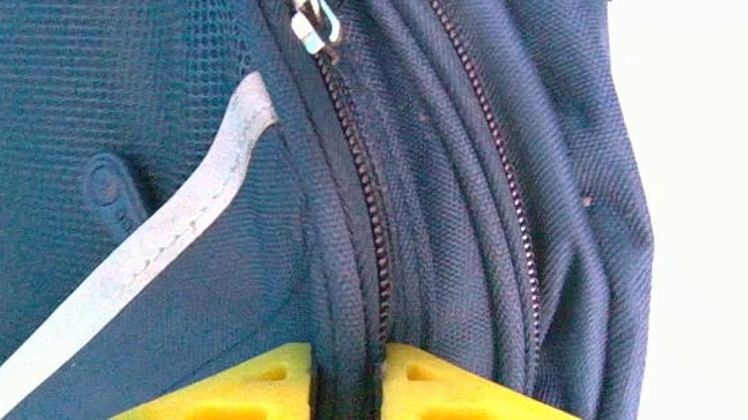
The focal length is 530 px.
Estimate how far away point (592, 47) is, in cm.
10.4
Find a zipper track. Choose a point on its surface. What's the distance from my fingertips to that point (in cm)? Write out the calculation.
Where the fingertips would meet: at (344, 374), depth ≈ 9.3 cm
Zipper track: at (342, 101), depth ≈ 8.7 cm
Ahead = object depth - fingertip depth = 8.7 - 9.3 = -0.6 cm
Right of the fingertips ≈ 0.0 cm
Down from the fingertips ≈ -4.7 cm
Total distance = sqrt(ahead^2 + right^2 + down^2) = sqrt((-0.6)^2 + 0.0^2 + (-4.7)^2) = 4.7 cm
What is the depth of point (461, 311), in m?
0.10
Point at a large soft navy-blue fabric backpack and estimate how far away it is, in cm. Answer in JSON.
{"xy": [239, 107], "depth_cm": 9.4}
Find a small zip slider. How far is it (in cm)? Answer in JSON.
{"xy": [315, 14], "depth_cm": 8.7}
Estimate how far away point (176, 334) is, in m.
0.11
